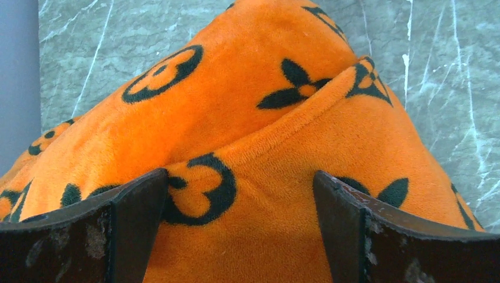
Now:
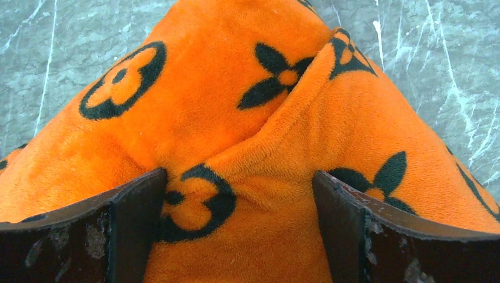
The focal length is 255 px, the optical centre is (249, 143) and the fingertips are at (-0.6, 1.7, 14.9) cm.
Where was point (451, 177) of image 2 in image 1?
[448, 211]
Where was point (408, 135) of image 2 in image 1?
[413, 165]
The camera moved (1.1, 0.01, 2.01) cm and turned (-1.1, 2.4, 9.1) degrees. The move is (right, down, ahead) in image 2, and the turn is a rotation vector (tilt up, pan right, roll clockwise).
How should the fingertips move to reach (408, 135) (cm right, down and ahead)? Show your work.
Match in image 1: (413, 165)
Lens distortion: small
With the camera's turn undone = (413, 165) rotated by (1.1, -2.4, -9.1) degrees = (399, 135)
Parallax in x = 399 − 408 = -9 px, too small to triangulate
Estimated depth ≈ 13.4 cm
Right of the camera = (x − centre x) × depth / focal length = (408 − 249) × 13.4 / 255 = 8.4 cm
Down from the camera = (y − centre y) × depth / focal length = (135 − 143) × 13.4 / 255 = -0.4 cm
From the fingertips = (right, down, depth) − fingertips = (8.4, -0.4, 13.4) − (-0.6, 1.7, 14.9) = (9.0, -2.1, -1.5) cm
Would closing now pinch that exact spot? no
